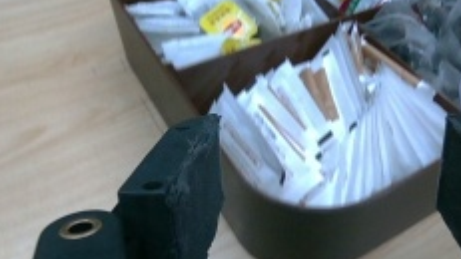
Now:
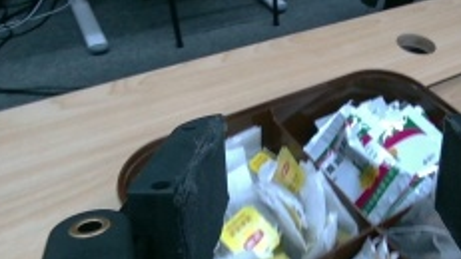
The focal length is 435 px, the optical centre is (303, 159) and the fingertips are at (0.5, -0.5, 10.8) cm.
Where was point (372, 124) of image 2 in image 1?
out of view
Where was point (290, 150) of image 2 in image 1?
out of view
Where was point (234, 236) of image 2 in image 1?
[214, 24]
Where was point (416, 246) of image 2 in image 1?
[386, 31]
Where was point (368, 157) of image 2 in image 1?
out of view
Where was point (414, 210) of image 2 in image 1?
[387, 6]
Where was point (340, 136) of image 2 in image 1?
out of view
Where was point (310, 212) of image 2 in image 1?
[287, 12]
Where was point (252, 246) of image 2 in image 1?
[231, 32]
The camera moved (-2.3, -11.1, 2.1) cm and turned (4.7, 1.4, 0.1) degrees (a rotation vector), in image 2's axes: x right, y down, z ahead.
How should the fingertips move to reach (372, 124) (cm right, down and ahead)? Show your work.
Same point in image 1: out of view, so can't triangulate
Depth ~ 35.1 cm
Right of the camera = (x - centre x) * depth / focal length = (372 - 303) * 35.1 / 435 = 5.6 cm
Down from the camera = (y - centre y) * depth / focal length = (124 - 159) * 35.1 / 435 = -2.8 cm
Offset = (right, down, depth) - fingertips = (5.6, -2.8, 35.1) - (0.5, -0.5, 10.8) = (5.1, -2.3, 24.3) cm
Between the fingers? no
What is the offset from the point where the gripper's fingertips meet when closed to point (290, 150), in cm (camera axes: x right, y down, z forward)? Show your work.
Same point in image 1: out of view, so can't triangulate
Depth ~ 32.4 cm
Right of the camera = (x - centre x) * depth / focal length = (290 - 303) * 32.4 / 435 = -1.0 cm
Down from the camera = (y - centre y) * depth / focal length = (150 - 159) * 32.4 / 435 = -0.7 cm
Offset = (right, down, depth) - fingertips = (-1.0, -0.7, 32.4) - (0.5, -0.5, 10.8) = (-1.5, -0.2, 21.6) cm
Between the fingers? no
